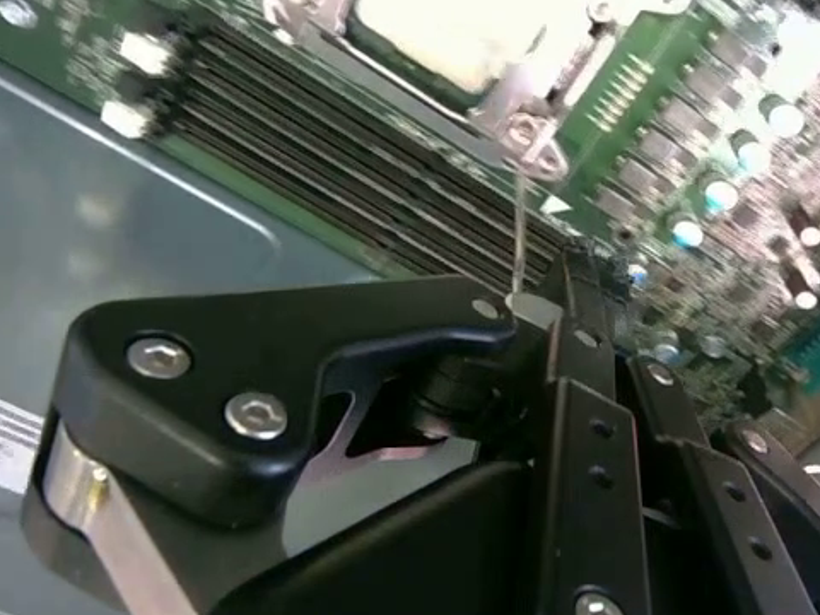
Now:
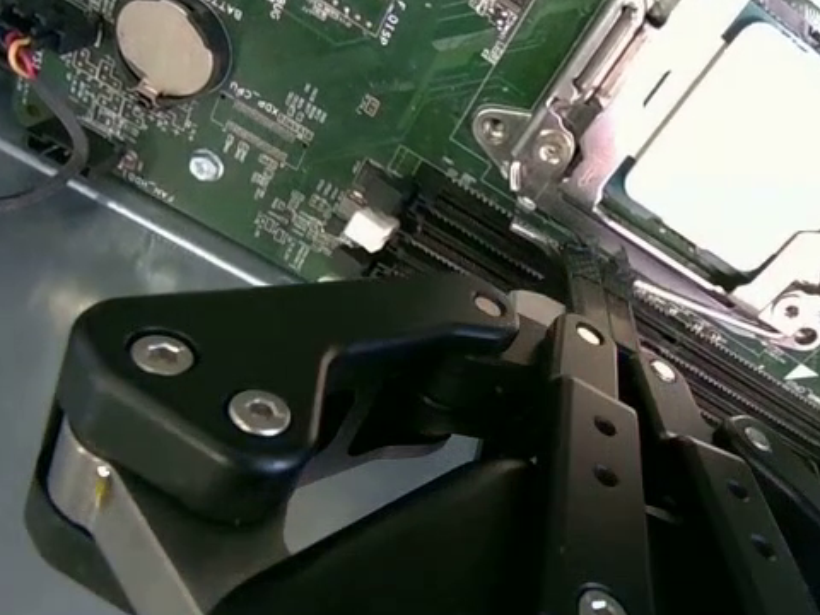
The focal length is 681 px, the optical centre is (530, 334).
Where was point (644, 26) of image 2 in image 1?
out of view
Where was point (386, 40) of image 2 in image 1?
out of view
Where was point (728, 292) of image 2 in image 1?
[469, 120]
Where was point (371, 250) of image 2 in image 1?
[149, 72]
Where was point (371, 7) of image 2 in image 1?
out of view
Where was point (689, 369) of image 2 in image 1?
[457, 204]
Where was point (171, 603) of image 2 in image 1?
on the gripper
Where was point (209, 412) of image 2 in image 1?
on the gripper
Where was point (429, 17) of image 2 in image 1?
out of view
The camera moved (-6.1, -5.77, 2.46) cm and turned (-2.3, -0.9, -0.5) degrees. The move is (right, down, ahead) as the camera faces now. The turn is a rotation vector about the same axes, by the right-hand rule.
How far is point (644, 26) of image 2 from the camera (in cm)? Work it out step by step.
In image 1: out of view, so can't triangulate
Estimated depth ≈ 12.9 cm
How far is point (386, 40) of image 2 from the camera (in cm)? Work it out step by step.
In image 1: out of view, so can't triangulate
Estimated depth ≈ 14.0 cm
